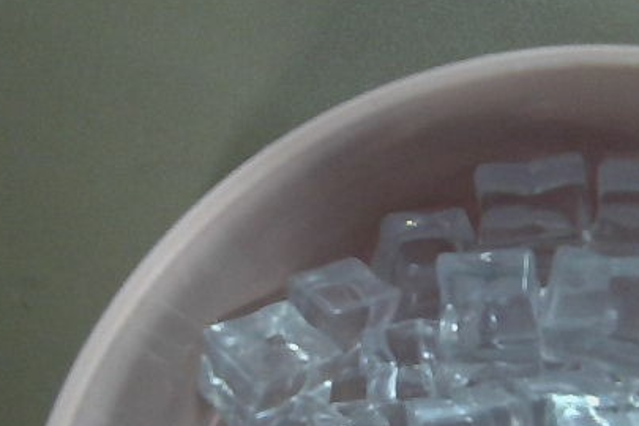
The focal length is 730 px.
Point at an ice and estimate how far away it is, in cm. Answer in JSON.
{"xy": [603, 310], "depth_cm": 15.9}
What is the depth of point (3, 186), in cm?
21.4
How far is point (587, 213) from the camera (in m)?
0.160
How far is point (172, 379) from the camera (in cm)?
15.8
